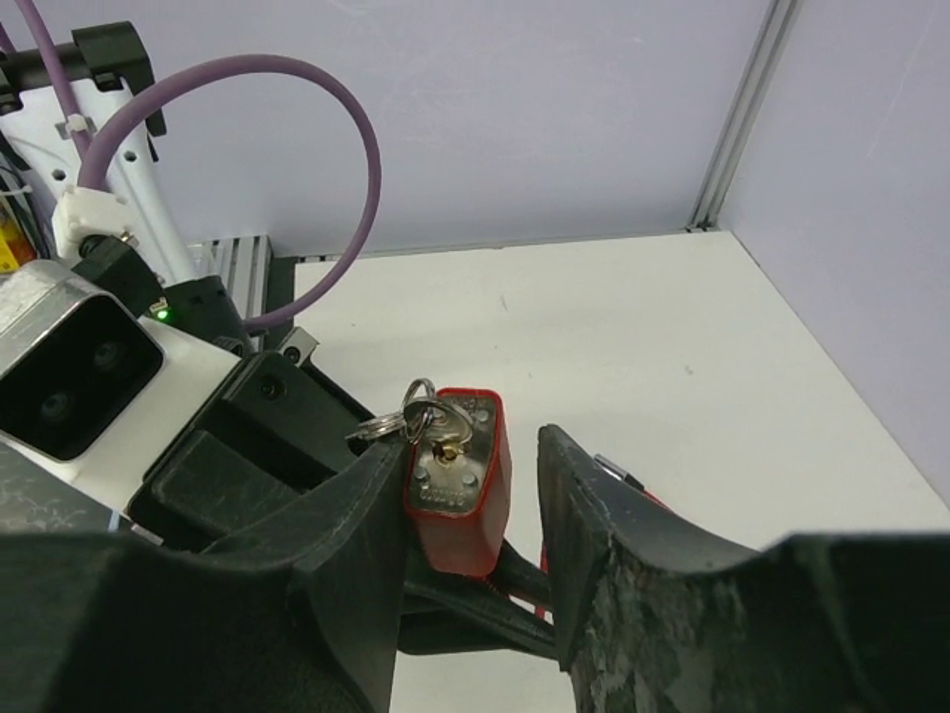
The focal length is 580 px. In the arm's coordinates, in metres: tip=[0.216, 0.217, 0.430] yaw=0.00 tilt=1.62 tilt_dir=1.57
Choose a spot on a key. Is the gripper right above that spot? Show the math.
Key: pixel (446, 421)
Where the gripper would land: (477, 435)
Gap right in the image ≈ -0.008 m
Gap up in the image ≈ -0.009 m, after correcting for the viewing angle (in raw pixels, the point is above the landing spot)
Image right, in the arm's axes = (cos(yaw), sin(yaw)) = (cos(0.00), sin(0.00)) = (1.000, 0.000)
Image up, in the arm's axes = (-sin(yaw), cos(yaw)) = (0.000, 1.000)
Move = gap right × image right + gap up × image up = -0.008 × (1.000, 0.000) + (-0.009) × (0.000, 1.000) = (-0.008, -0.009) m
Goal = tip + move = (0.216, 0.217) + (-0.008, -0.009) = (0.208, 0.208) m
Length of the move = √((-0.008)² + (-0.009)²) = 0.012 m
Lined up (within 0.02 m)? 0.012 < 0.02, so yes
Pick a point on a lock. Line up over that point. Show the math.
Lock: pixel (453, 484)
Where the gripper would land: (477, 435)
Gap right in the image ≈ -0.006 m
Gap up in the image ≈ -0.023 m
Image right, in the arm's axes = (cos(yaw), sin(yaw)) = (cos(0.00), sin(0.00)) = (1.000, 0.000)
Image up, in the arm's axes = (-sin(yaw), cos(yaw)) = (0.000, 1.000)
Move = gap right × image right + gap up × image up = -0.006 × (1.000, 0.000) + (-0.023) × (0.000, 1.000) = (-0.006, -0.023) m
Goal = tip + move = (0.216, 0.217) + (-0.006, -0.023) = (0.210, 0.194) m
Length of the move = √((-0.006)² + (-0.023)²) = 0.024 m
Lined up to begin with (within 0.02 m)? 0.024 ≥ 0.02, so no
